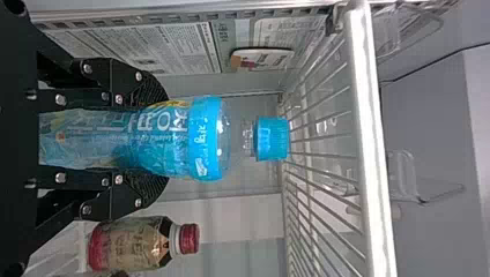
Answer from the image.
How long do you think the dark red cap near (190, 229) is?
(A) 1.0 centimeters
(B) 1.9 centimeters
(C) 3.5 centimeters
(D) 0.5 centimeters
(C)
Find the true width of the dark red cap near (190, 229).
2.3 centimeters.
Given the dark red cap near (190, 229) and the label near (169, 49), return the one closer to the camera.
(A) the dark red cap
(B) the label
(B)
What's the depth of the blue-capped bottle in this frame?
(A) 3.4 centimeters
(B) 5.4 centimeters
(C) 14.2 centimeters
(D) 8.8 centimeters
(C)
